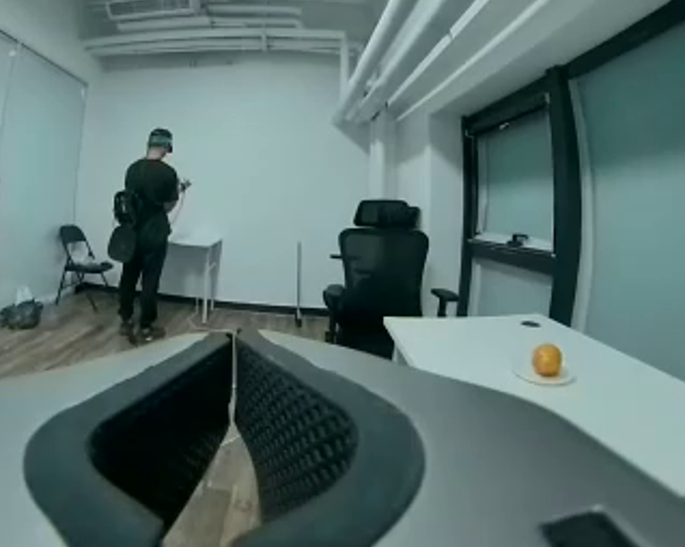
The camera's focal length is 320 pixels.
<question>For this image, determine the depth of the spot at pixel (410, 287). (Unit: metres)</question>
<answer>2.05 meters</answer>
<question>Give me the range from the camera to the spot at pixel (91, 237). (Unit: metres)</question>
<answer>2.83 meters</answer>
<question>Which is closer: the spot at pixel (449, 253), the spot at pixel (276, 134)?</question>
<answer>the spot at pixel (449, 253)</answer>
<question>How far does the spot at pixel (274, 85) lie from the point of view of this shot (metres)?</question>
<answer>2.97 meters</answer>
